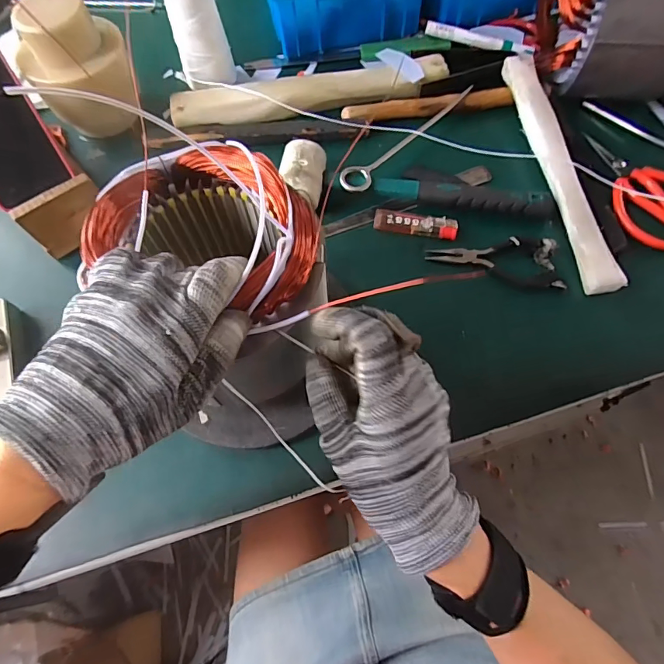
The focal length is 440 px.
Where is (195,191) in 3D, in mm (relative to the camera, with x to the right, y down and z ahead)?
(-98, -101, 315)

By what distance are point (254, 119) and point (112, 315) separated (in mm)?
405

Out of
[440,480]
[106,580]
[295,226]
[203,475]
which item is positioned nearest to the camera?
[440,480]

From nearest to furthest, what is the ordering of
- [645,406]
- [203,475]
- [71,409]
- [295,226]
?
[71,409] → [295,226] → [203,475] → [645,406]

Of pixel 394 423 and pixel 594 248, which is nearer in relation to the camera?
pixel 394 423

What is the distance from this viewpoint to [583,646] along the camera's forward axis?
263mm

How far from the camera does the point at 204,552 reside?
3.214ft

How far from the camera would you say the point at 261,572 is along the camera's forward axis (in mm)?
565

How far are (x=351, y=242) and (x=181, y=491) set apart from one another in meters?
0.29

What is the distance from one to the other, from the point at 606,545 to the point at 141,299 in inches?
43.78

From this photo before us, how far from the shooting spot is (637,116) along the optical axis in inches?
20.34

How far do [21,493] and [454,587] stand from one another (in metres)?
0.22

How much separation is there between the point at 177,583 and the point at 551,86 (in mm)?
1121

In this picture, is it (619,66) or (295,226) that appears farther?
(619,66)

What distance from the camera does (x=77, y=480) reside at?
0.644 feet

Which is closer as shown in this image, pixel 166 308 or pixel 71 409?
pixel 71 409

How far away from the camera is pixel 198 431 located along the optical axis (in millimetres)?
376

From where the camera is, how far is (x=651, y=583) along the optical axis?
0.93 m

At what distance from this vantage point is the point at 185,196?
1.035 ft

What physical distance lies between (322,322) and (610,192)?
1.290ft

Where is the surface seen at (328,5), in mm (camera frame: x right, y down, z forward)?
(-4, -398, 534)

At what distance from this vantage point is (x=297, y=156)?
1.491 feet

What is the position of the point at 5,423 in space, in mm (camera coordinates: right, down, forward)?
(-137, 38, 184)
